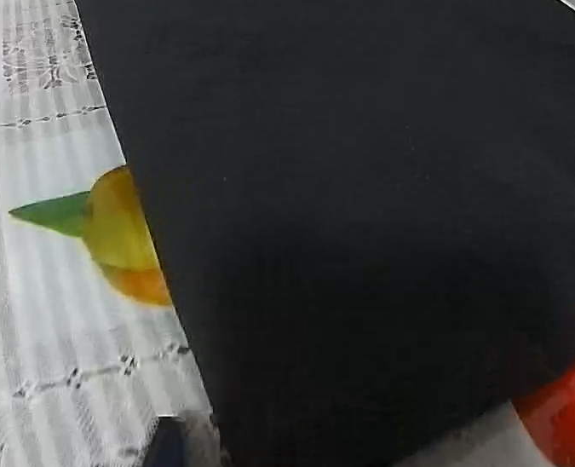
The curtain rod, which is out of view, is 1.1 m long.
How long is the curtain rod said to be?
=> The curtain rod is said to be 1.1 m long.
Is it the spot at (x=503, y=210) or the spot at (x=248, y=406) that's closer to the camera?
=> Going with the spot at (x=248, y=406).
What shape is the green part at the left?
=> Pointed, like a leaf
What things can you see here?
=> A large flat black item, a whitish patterned cloth with a yellow, orange and green design on it, and part of something red are in view.
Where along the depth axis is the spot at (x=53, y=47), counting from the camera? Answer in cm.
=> It's 23.4cm away.
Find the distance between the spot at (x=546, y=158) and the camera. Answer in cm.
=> 19.1cm.
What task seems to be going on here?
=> Unclear, perhaps handling the flat black item
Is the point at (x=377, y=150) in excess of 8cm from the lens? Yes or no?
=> Yes
